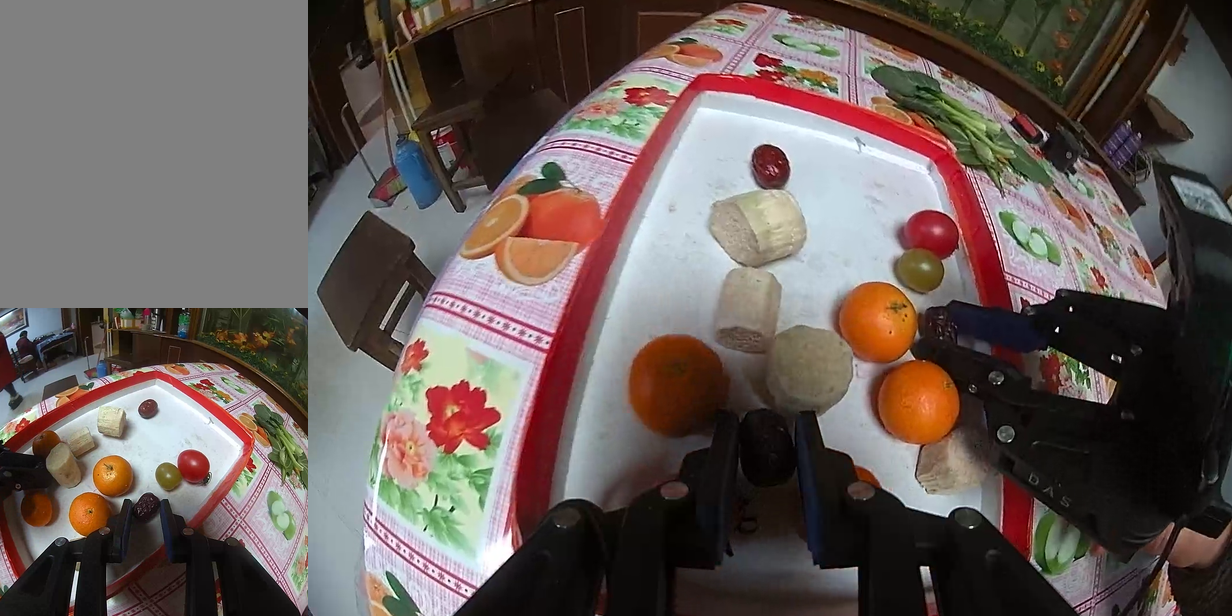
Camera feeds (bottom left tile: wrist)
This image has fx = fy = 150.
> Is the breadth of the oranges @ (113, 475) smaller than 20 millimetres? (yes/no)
no
